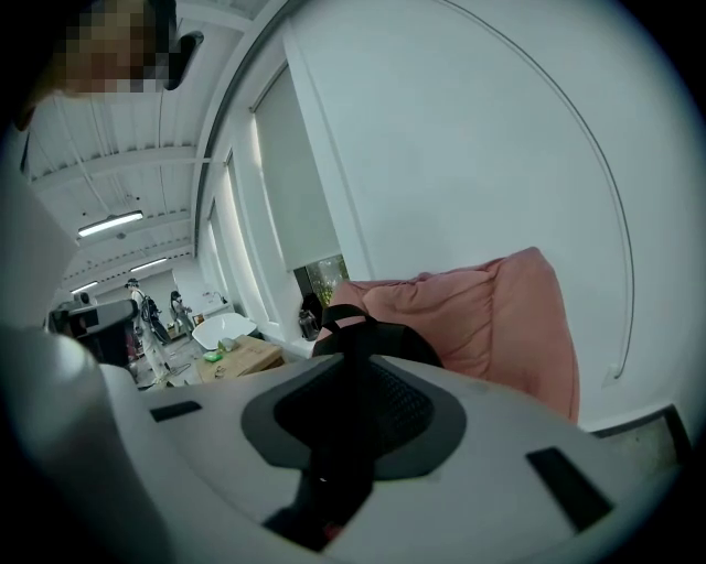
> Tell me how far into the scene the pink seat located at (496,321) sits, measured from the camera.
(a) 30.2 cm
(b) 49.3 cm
(a)
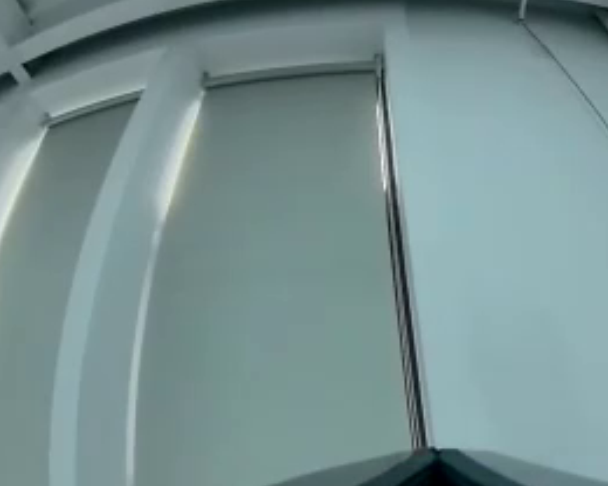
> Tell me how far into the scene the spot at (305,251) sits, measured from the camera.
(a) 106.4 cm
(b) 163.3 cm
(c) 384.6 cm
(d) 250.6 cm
(a)
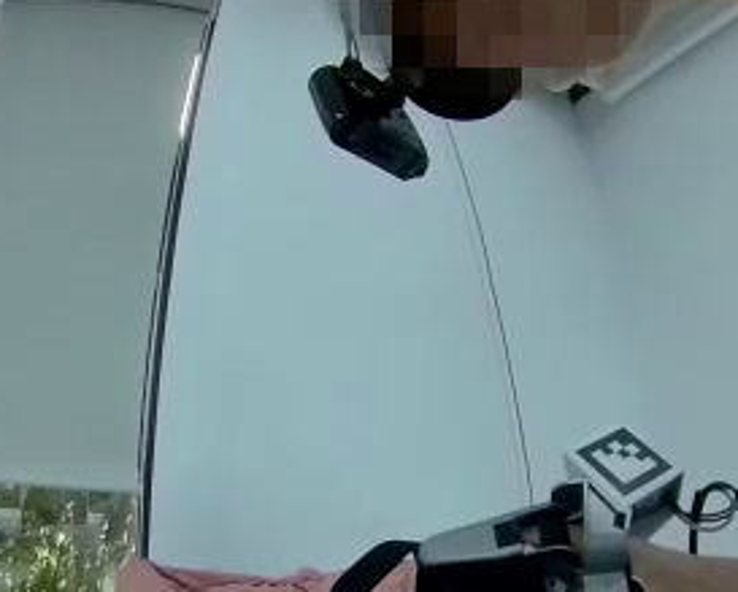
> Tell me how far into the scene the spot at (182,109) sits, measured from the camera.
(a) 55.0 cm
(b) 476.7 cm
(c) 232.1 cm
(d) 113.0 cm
(d)
